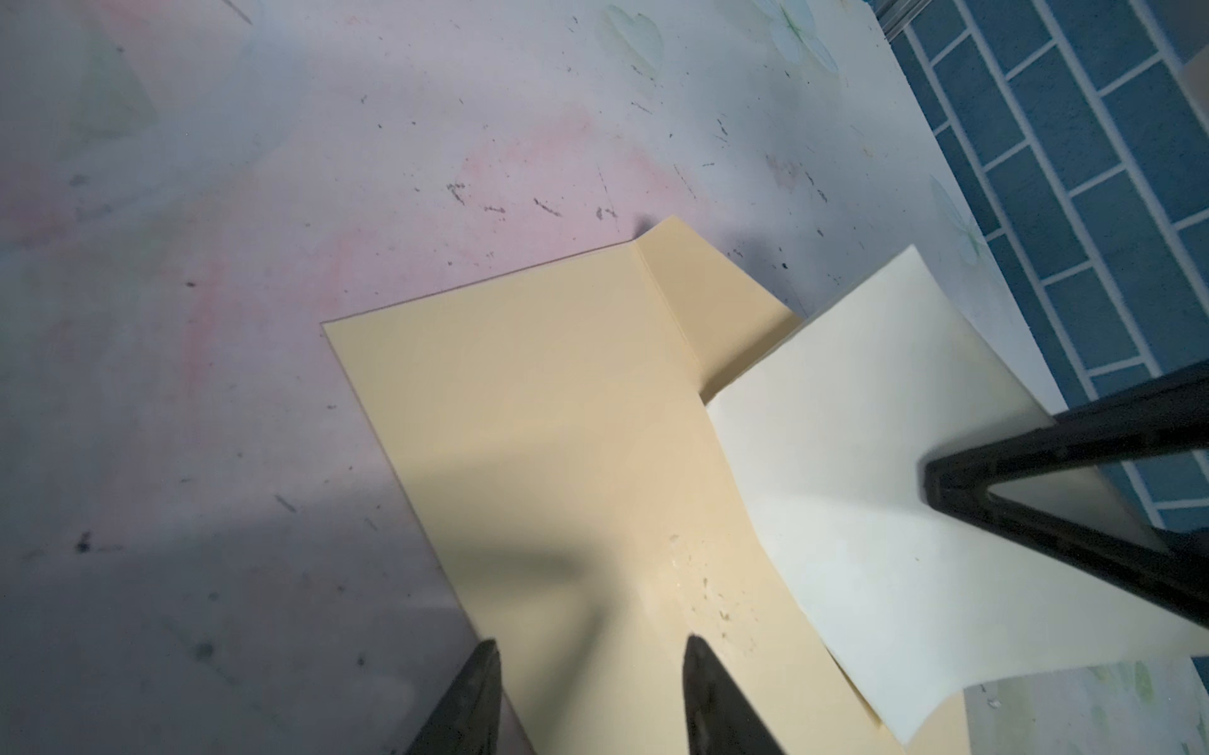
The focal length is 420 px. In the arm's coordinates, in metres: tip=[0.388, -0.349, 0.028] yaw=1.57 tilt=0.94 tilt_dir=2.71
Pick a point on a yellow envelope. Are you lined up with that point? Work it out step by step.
Yellow envelope: at (531, 384)
Spot straight below the gripper: (552, 649)
Gap right in the picture ≈ -0.009 m
Gap up in the picture ≈ 0.066 m
Picture right, in the arm's axes = (cos(yaw), sin(yaw)) = (cos(1.57), sin(1.57)) = (0.001, 1.000)
Picture up, in the arm's axes = (-sin(yaw), cos(yaw)) = (-1.000, 0.001)
Move = gap right × picture right + gap up × picture up = -0.009 × (0.001, 1.000) + 0.066 × (-1.000, 0.001) = (-0.066, -0.009) m
Target = tip + move = (0.388, -0.349) + (-0.066, -0.009) = (0.322, -0.358) m
Distance to move = √((-0.066)² + (-0.009)²) = 0.067 m
Lined up (within 0.02 m)? 0.067 ≥ 0.02, so no
